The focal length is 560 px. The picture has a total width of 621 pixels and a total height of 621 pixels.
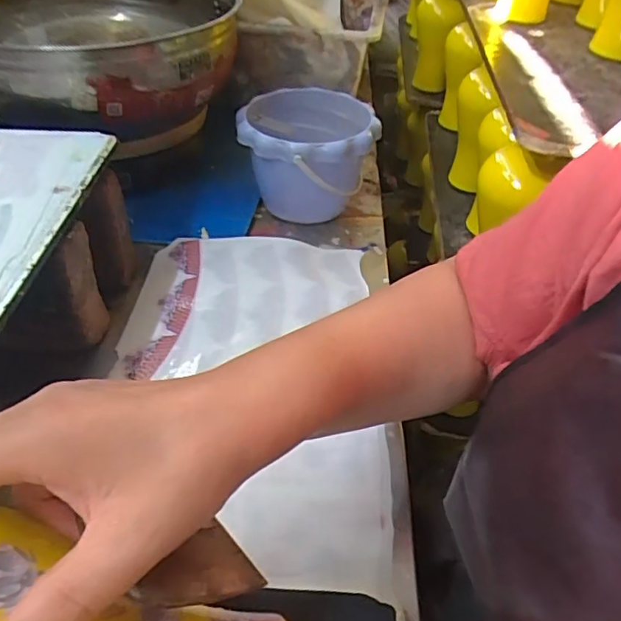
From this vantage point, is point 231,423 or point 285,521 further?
point 285,521

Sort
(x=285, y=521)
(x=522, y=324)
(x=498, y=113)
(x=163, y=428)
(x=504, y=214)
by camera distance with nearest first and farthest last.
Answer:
(x=163, y=428) → (x=522, y=324) → (x=285, y=521) → (x=504, y=214) → (x=498, y=113)

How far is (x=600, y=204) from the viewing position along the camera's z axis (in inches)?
10.07

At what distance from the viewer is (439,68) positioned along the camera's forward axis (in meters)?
1.260

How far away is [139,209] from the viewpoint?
67.6 cm

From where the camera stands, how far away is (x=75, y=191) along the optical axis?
1.490 feet

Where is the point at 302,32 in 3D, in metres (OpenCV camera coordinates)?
(-0.013, -0.408, 0.825)

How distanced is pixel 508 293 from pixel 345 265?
30.8cm

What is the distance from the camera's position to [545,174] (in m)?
0.580

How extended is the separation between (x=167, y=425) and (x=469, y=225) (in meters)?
0.686

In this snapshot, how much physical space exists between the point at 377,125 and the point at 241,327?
0.285 metres

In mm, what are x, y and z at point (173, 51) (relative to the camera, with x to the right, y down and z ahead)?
(-135, -256, 553)

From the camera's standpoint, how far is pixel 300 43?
838 mm

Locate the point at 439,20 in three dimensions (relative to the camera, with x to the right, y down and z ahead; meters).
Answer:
(0.270, -0.605, 1.176)

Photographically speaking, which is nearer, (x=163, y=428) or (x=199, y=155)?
(x=163, y=428)

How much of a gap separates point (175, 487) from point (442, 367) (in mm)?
190

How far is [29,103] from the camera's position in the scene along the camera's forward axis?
1.802 feet

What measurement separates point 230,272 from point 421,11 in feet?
2.751

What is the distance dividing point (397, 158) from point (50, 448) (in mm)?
1562

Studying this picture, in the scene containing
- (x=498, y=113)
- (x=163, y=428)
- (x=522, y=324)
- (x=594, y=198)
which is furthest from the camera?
(x=498, y=113)

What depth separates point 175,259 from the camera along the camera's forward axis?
0.615 meters

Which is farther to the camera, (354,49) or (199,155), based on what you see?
(354,49)

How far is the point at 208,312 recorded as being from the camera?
538 millimetres
